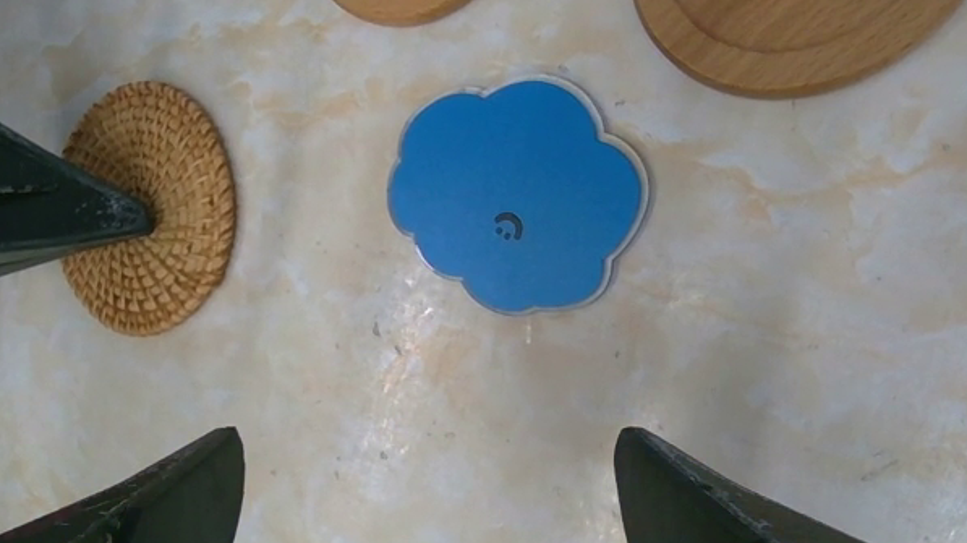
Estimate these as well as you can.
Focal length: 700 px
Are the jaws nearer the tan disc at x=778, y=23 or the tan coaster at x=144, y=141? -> the tan disc
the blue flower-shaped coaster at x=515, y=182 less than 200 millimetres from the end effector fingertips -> yes
